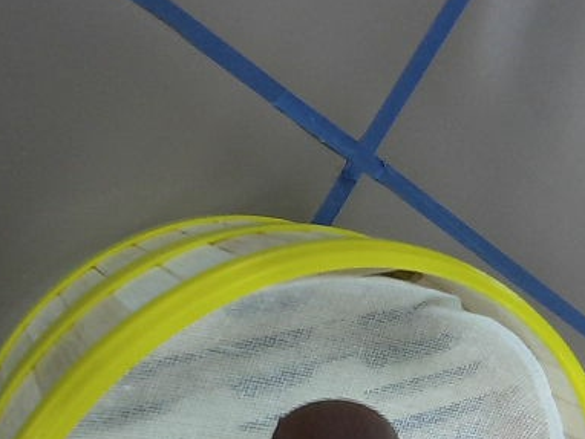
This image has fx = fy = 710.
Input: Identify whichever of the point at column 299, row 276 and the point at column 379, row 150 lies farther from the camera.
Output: point at column 379, row 150
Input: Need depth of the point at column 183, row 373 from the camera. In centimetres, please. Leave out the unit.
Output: 21.9
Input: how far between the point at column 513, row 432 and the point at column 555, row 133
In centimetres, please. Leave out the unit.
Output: 18.2
